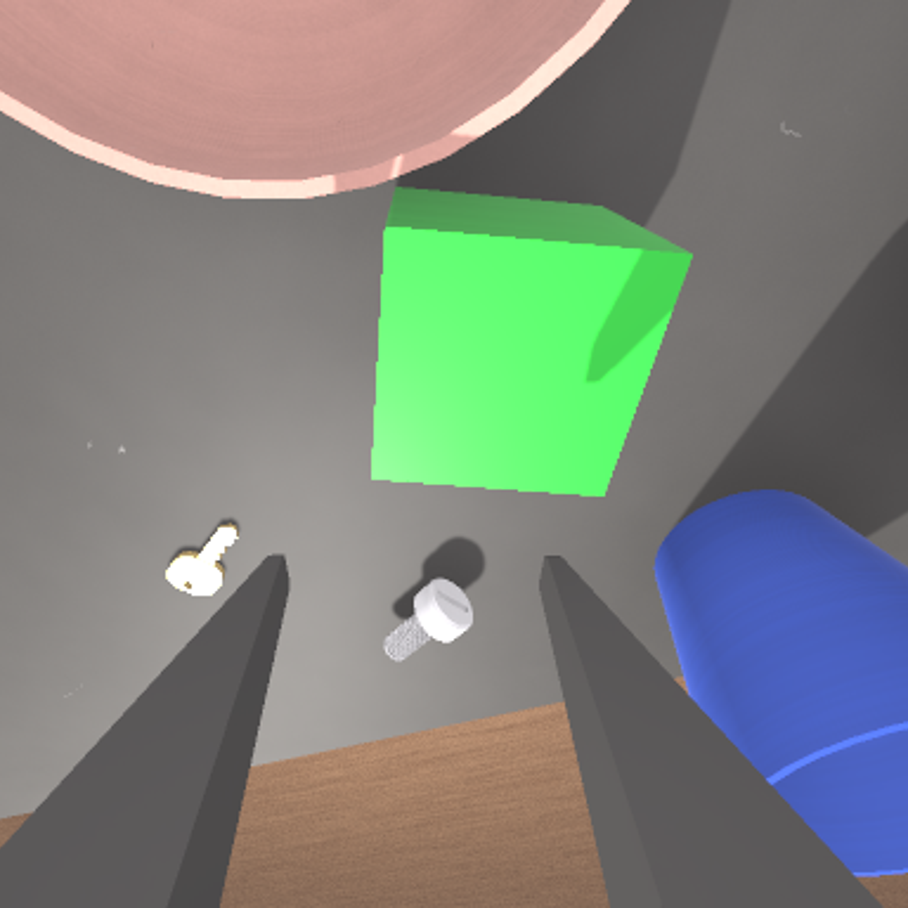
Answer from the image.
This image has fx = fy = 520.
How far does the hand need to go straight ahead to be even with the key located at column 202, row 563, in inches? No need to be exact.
About 3 in
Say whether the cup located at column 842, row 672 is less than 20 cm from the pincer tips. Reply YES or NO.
YES
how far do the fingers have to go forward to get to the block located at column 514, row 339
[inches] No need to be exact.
About 1 in
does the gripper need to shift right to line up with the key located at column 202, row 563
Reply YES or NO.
NO
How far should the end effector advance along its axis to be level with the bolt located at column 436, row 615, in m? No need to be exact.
About 0.06 m
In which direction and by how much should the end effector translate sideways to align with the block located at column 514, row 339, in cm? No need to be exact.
Right by 2 cm
